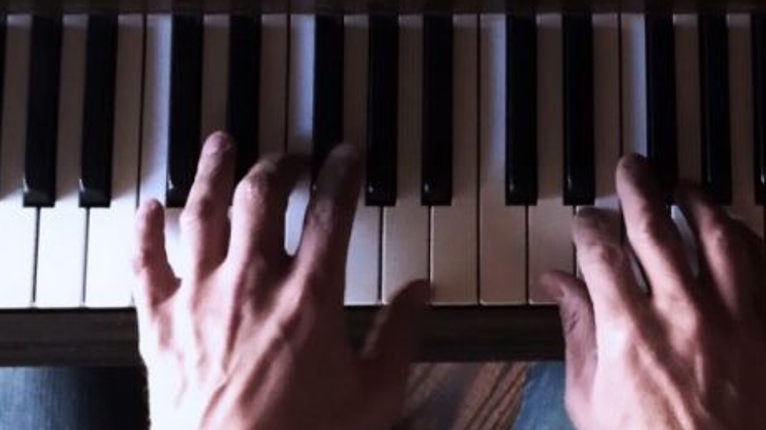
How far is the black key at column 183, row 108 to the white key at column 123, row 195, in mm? 52 mm
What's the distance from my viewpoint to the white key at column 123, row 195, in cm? 104.7 cm
